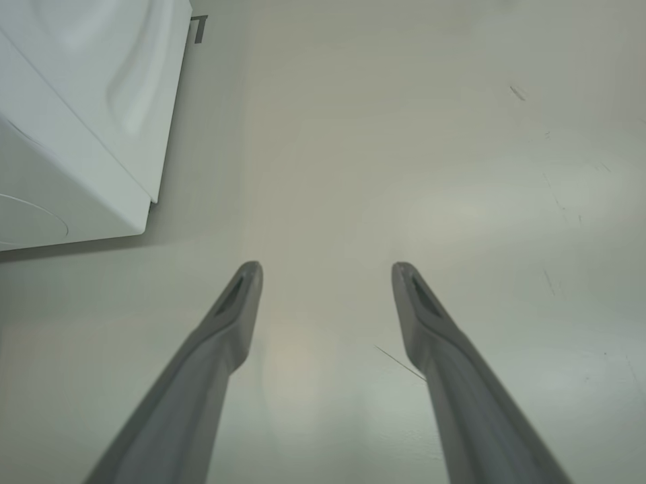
I'd like the distance from the camera to the machine at 17,121. (Unit: millimeters) Digits only.
Answer: 215
I'd like the distance from the camera to the spot at 381,171. (Unit: millimeters) Digits only.
Answer: 421
I'd like the distance from the camera to the spot at 542,389. (Unit: millimeters) Digits only.
Answer: 286
I'd like the distance from the camera to the spot at 591,430. (Unit: millimeters) Digits only.
Answer: 266
I'd like the distance from the camera to the spot at 166,129. (Unit: millimeters) Digits only.
Answer: 444
I'd like the distance from the camera to the spot at 65,458. (Unit: millimeters) Digits only.
Answer: 277
what depth is the spot at 488,421 at
(Unit: millimeters) Digits only.
Answer: 60
Quick one: depth of the spot at 491,437? (Unit: millimeters) Digits only.
Answer: 57
